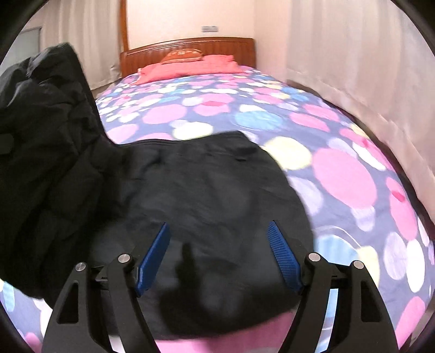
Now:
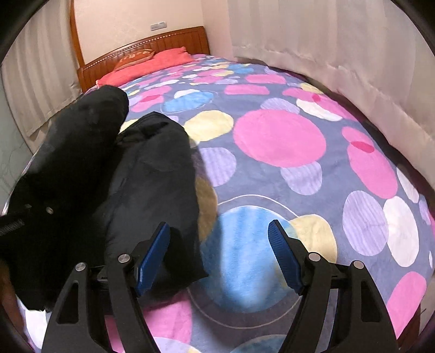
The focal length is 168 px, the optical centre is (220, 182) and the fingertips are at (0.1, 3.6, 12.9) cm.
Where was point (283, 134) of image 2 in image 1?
[349, 177]
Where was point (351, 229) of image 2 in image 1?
[388, 260]
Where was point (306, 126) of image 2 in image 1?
[363, 172]
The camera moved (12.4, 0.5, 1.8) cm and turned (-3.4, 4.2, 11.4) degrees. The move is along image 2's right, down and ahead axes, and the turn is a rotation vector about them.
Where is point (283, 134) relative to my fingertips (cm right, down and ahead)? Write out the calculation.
Same point in image 1: (349, 177)
Lens distortion: too large to triangulate
Depth by eye ≈ 25.6 cm
Right of the camera ≈ 10.6 cm
Down from the camera ≈ -7.9 cm
Offset = (right, down, depth) − fingertips = (10.6, -7.9, 25.6) − (0.1, 3.6, 12.9) = (10.5, -11.5, 12.7) cm
Between the fingers? no
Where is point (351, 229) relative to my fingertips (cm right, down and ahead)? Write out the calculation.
Same point in image 1: (388, 260)
Lens distortion: too large to triangulate
Depth by eye ≈ 14.6 cm
Right of the camera ≈ 15.6 cm
Down from the camera ≈ 5.6 cm
Offset = (right, down, depth) − fingertips = (15.6, 5.6, 14.6) − (0.1, 3.6, 12.9) = (15.5, 2.0, 1.7) cm
Between the fingers? no
